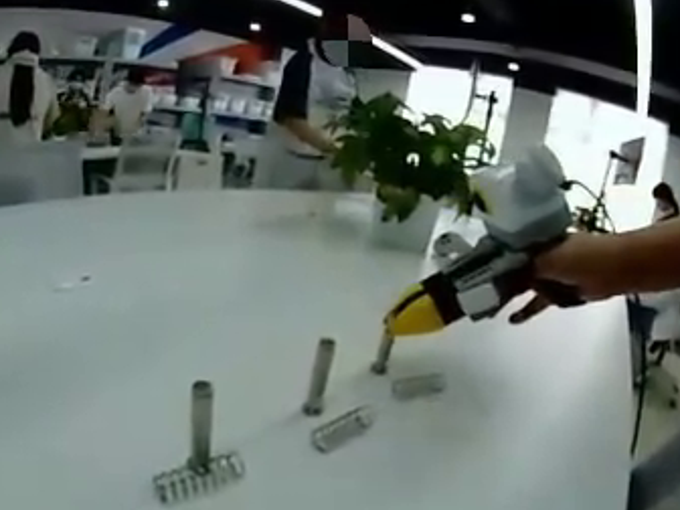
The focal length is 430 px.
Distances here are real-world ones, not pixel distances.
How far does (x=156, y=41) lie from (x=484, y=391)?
5462 mm

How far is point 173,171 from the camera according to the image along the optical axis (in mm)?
2999

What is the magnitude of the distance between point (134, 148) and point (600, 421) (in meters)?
3.07

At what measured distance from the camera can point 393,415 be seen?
307 mm

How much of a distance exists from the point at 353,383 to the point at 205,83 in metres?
4.10

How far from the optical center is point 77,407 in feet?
0.78

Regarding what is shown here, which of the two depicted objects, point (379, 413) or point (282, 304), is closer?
point (379, 413)

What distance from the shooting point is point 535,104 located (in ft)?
15.04

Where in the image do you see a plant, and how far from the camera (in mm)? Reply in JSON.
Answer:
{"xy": [409, 152], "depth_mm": 859}

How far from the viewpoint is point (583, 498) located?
0.778 ft

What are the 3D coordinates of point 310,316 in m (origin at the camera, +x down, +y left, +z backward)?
(0.068, 0.032, -0.467)

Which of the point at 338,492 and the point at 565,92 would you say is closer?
the point at 338,492

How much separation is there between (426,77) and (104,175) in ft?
13.66

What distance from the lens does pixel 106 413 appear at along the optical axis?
24.0cm

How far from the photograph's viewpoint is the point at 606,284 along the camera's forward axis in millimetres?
305

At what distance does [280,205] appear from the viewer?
119.0 cm

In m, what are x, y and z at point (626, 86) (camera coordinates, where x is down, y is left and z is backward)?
(-2.147, -3.244, -3.874)
